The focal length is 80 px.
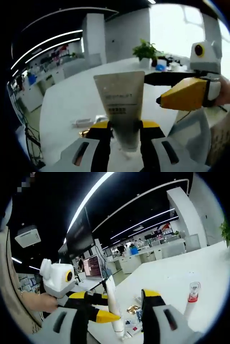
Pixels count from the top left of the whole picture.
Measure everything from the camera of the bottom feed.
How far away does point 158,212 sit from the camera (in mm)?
3357

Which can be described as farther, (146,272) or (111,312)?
(146,272)

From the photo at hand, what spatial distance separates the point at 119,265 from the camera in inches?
164.58

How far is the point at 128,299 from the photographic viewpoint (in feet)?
1.489

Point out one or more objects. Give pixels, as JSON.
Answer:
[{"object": "red collar", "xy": [192, 297]}]

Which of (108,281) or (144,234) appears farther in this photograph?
(144,234)

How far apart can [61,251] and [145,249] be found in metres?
3.047

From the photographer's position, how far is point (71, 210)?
1.688m

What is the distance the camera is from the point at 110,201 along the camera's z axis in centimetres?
202.1

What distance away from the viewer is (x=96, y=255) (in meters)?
0.678

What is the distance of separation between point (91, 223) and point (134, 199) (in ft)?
6.921

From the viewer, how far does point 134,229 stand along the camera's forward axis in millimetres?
5061

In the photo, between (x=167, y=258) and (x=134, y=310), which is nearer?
(x=134, y=310)

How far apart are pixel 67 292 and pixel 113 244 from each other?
5505 millimetres

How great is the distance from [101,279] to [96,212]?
2.667 meters

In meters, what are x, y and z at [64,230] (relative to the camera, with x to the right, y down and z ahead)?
(-2.057, -1.137, 2.452)

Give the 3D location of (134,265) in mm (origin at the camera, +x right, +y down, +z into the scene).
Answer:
(782, 304, 2836)

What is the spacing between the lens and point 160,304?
5.3cm
